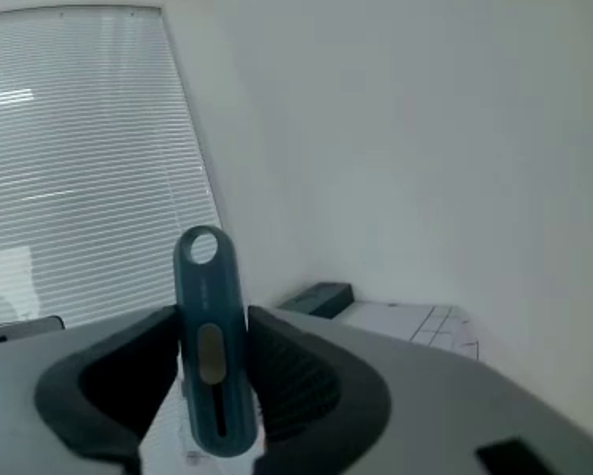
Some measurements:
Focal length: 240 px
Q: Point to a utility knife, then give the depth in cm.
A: [213, 350], 10.0 cm
